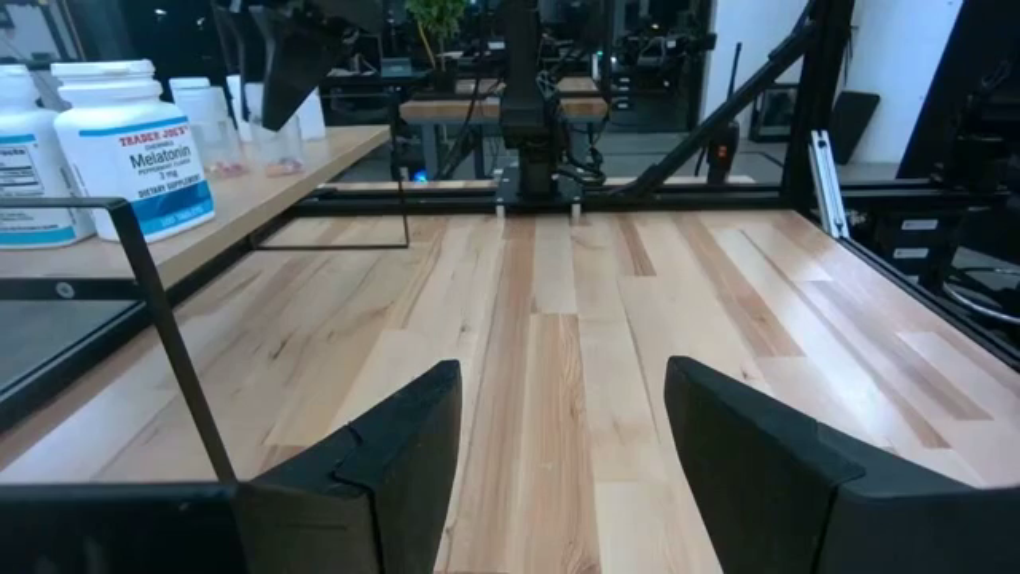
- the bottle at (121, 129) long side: 9 centimeters
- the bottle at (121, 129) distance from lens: 24 centimeters
